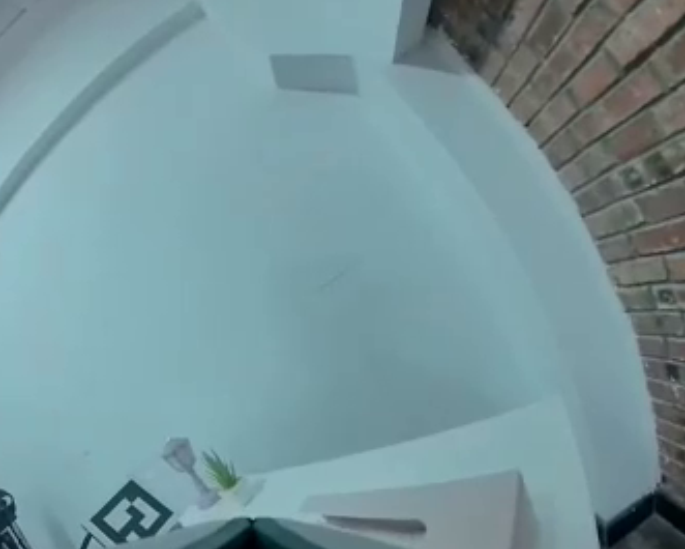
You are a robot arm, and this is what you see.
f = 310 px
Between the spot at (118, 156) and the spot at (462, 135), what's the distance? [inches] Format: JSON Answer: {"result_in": 38}
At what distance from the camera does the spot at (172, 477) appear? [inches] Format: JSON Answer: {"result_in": 28}
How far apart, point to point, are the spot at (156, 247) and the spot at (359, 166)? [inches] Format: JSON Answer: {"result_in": 24}
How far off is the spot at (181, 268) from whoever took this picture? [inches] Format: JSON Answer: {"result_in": 31}
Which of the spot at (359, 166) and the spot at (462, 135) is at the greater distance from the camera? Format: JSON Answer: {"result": "spot at (359, 166)"}
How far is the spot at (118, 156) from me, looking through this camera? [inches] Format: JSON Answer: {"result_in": 33}
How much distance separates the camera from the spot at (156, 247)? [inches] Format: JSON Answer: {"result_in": 32}
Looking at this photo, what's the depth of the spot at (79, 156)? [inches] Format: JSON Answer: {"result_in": 33}
